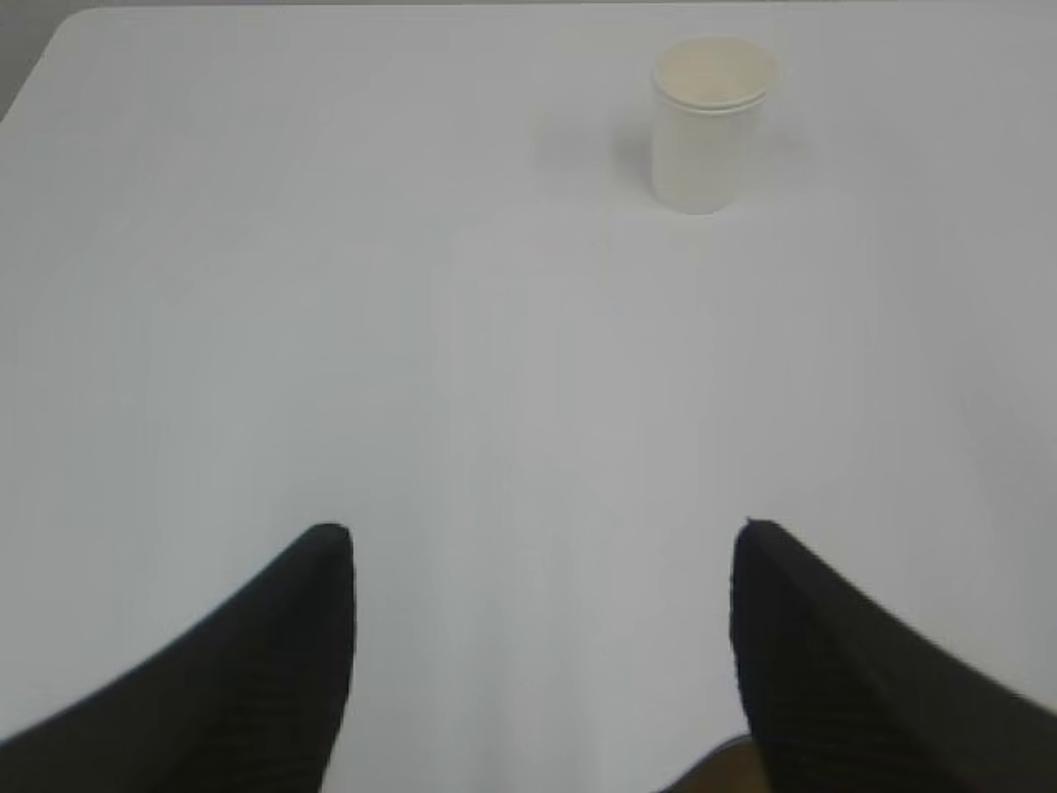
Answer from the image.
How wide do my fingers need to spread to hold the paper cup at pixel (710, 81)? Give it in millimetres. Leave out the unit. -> 56
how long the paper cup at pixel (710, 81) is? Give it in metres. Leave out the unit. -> 0.099
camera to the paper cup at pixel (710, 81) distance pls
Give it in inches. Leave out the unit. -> 18.9
